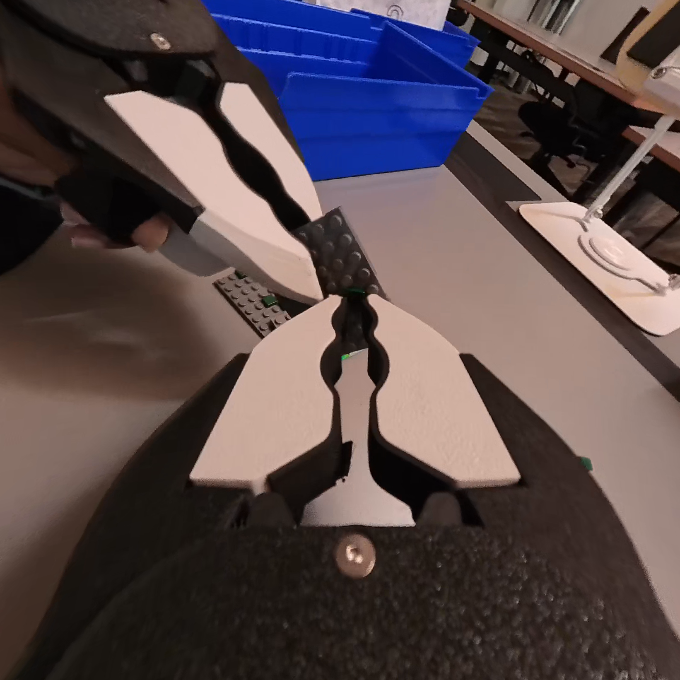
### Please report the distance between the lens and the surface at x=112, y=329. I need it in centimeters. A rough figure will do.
20 cm.

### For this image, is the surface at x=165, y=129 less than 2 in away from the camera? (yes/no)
no

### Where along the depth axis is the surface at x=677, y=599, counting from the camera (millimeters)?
It's about 190 mm away.

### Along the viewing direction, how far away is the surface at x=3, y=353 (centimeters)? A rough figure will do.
Roughly 18 cm from the viewpoint.

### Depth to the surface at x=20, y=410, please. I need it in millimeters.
169 mm, roughly.

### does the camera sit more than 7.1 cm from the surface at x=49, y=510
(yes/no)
yes

